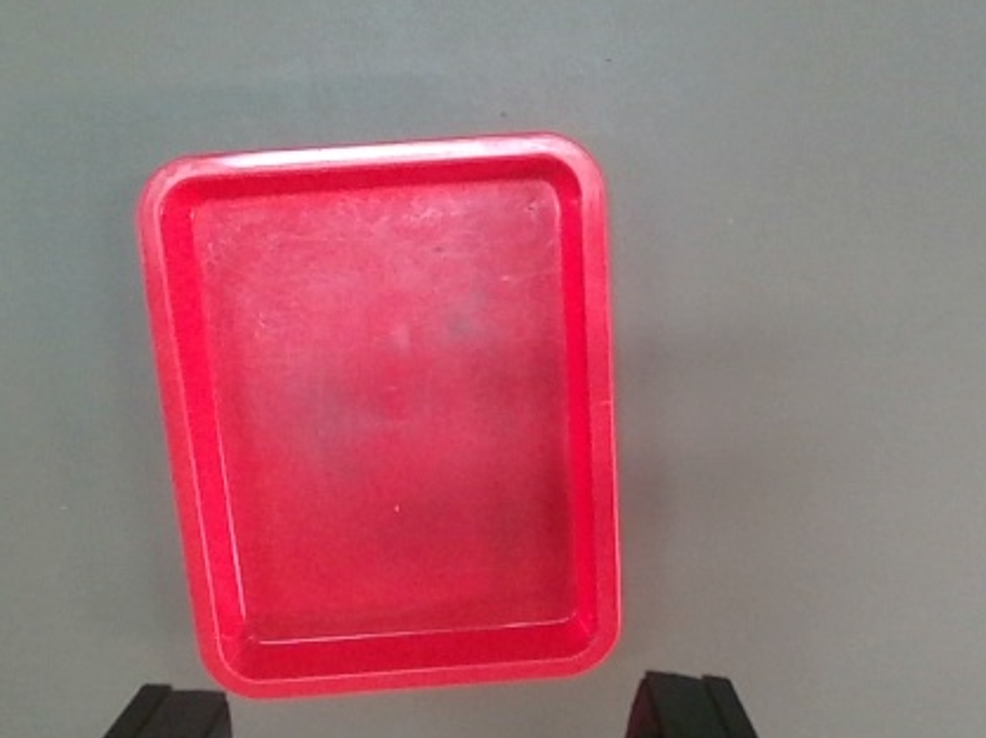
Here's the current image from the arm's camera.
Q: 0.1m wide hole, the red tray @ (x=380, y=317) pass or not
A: nope
